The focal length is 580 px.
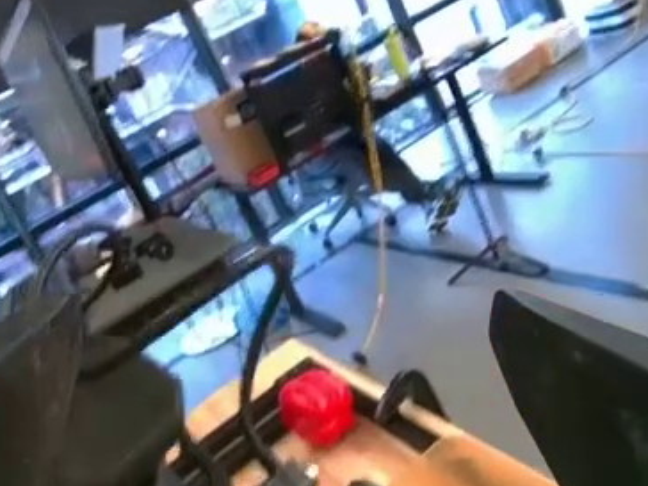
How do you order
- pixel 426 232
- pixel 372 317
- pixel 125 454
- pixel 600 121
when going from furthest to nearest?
pixel 600 121, pixel 426 232, pixel 372 317, pixel 125 454

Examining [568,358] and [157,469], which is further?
[157,469]

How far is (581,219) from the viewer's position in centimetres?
278.3

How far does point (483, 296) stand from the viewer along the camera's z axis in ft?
8.338

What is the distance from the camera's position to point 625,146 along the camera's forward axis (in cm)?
323.0

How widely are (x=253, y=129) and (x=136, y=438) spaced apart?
93.19 inches

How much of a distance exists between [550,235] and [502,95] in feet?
7.068

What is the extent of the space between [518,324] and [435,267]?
2.867 meters

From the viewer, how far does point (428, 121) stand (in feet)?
12.467

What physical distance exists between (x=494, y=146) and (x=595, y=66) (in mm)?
1241

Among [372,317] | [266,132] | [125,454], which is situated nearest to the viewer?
[125,454]

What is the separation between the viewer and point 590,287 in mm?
2318

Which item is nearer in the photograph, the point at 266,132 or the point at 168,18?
the point at 266,132

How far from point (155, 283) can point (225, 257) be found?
129 millimetres

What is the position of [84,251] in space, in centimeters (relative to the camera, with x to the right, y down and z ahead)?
(-52.8, 2.1, 122.4)

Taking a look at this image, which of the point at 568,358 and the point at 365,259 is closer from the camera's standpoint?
the point at 568,358

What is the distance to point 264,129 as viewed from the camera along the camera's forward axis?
2449 mm

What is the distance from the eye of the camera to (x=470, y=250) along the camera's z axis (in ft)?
9.674

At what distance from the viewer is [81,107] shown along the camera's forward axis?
904mm

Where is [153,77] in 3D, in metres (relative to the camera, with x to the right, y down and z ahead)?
(-1.048, -1.021, 3.439)

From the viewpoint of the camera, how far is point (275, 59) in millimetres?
2468

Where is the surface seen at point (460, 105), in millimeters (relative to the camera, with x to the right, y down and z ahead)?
(753, -775, 3374)

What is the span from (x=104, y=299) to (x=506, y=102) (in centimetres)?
408.7
